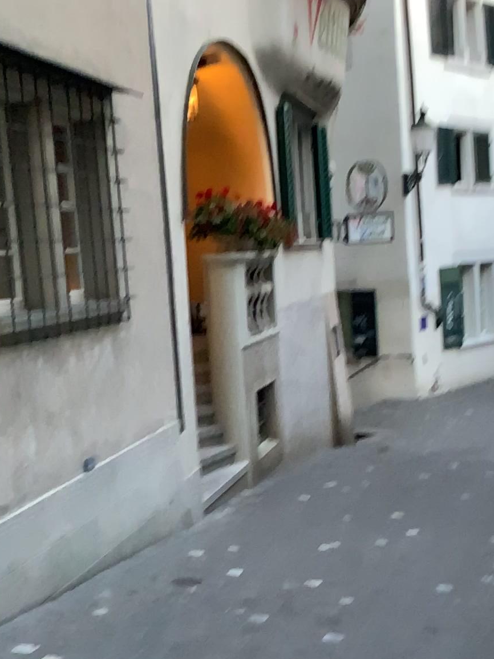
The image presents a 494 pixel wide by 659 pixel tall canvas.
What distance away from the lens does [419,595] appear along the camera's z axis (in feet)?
16.3

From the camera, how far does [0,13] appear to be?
4635mm

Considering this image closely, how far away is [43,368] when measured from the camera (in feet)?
16.3

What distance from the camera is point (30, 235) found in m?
4.78

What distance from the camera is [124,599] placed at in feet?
15.9

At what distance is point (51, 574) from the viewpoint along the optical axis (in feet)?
16.1

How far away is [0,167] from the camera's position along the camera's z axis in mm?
4552

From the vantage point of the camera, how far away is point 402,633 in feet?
14.3
